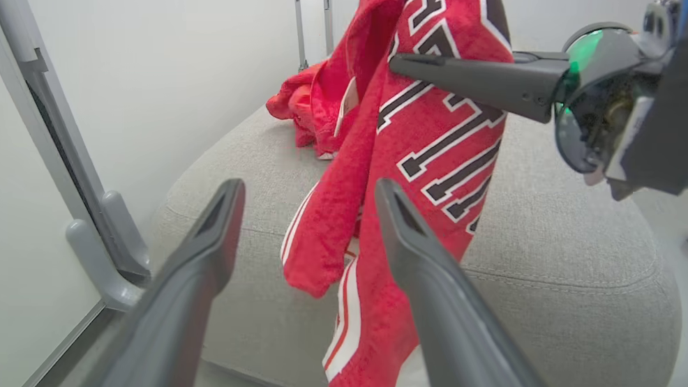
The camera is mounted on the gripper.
1. depth of pixel <431, 213>
Answer in mm. No need to be exact. Just the number.
188
2. What distance separates pixel <44, 47> from the camera in mm? No need to be exact. Just the number.
438
3. How far off is pixel <173, 277> from whoever took this picture in mm? No need to be exact. Just the number.
71
4. Can you tell how far pixel <646, 49> is from the camera in mm? No need to be exact. Just the number.
109
5. What distance separates pixel <603, 100> from the camera in mm? No need to be exact. Just the number.
123
6. Which is farther out, pixel <232, 31> or pixel <445, 218>?
pixel <232, 31>
7. How far does pixel <44, 47> sit from pixel <431, 213> in mm? No need to be exact. Just the number.
584
